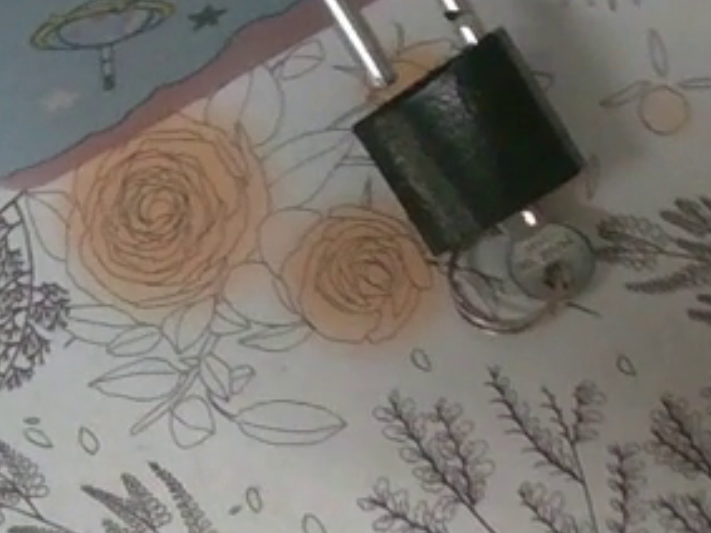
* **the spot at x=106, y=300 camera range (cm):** 19.8
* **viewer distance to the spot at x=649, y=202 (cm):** 17.9
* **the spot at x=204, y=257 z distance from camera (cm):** 19.5
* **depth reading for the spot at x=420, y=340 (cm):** 18.3
